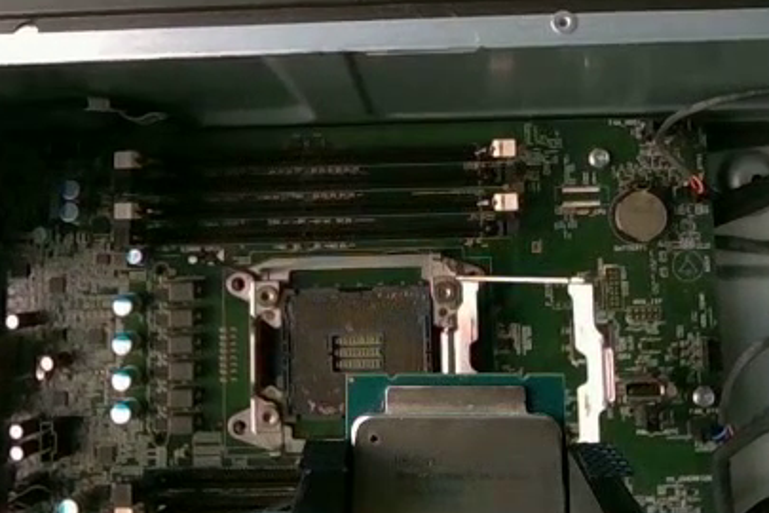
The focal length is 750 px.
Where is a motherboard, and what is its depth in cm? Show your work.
Position in the image: (206, 284)
Edges: (31, 367), (714, 296)
Size in pixels = sqrt((714 - 31)^2 + (367 - 296)^2) = 687 px
Physical size: about 27.3 cm
Distance = focal length * physical size / size in pixels = 750 * 27.3 / 687 = 29.8 cm
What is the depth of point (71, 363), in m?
0.30
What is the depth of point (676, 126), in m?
0.30
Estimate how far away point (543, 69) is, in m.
0.23
